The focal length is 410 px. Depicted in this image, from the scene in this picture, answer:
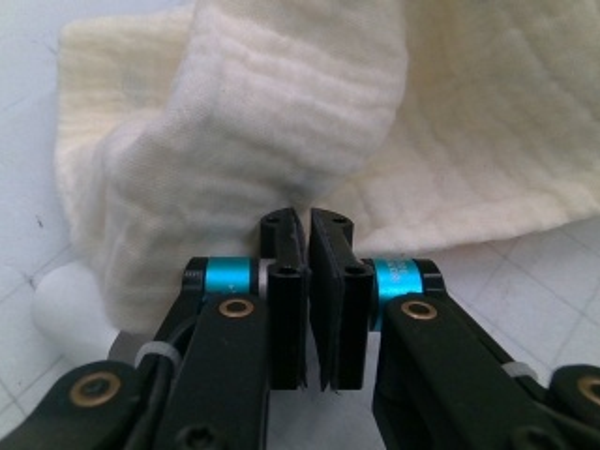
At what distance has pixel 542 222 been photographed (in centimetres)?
12.8

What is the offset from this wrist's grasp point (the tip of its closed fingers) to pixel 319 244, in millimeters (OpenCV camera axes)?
(5, -3, -25)

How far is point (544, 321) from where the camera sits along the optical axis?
117 mm

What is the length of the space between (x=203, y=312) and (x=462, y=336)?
0.136 ft

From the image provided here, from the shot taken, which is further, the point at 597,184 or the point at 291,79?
the point at 597,184

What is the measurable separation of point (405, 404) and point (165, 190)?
0.059 meters

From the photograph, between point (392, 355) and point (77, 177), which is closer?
point (392, 355)

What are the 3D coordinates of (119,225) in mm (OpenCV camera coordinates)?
(-38, 0, 83)

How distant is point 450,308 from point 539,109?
66 millimetres

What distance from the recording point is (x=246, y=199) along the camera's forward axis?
0.302 feet

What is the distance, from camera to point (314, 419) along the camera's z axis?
10.1 centimetres

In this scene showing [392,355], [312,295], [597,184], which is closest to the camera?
[392,355]

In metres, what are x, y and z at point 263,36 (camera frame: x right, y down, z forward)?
(-0.008, -0.041, 0.087)

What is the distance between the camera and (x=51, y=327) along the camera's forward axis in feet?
0.324

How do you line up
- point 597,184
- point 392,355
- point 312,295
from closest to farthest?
point 392,355 < point 312,295 < point 597,184

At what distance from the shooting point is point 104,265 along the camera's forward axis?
0.087 meters

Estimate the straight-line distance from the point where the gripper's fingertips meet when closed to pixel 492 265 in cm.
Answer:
5.7

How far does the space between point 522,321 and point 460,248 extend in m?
0.025

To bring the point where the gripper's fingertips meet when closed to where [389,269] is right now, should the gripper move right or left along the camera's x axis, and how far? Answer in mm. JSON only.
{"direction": "right", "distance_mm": 18}

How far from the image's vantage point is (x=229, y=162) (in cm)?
8.5

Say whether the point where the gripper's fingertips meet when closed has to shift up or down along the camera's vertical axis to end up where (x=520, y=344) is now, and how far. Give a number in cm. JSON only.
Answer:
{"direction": "down", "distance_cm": 2.4}

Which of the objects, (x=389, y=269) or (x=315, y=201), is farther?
(x=315, y=201)

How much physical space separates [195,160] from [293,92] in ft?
0.086

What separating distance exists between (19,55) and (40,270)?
8.7 centimetres

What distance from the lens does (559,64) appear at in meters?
0.105

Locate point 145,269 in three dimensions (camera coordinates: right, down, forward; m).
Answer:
(-0.033, 0.009, 0.084)

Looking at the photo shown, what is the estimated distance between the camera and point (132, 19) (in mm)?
118
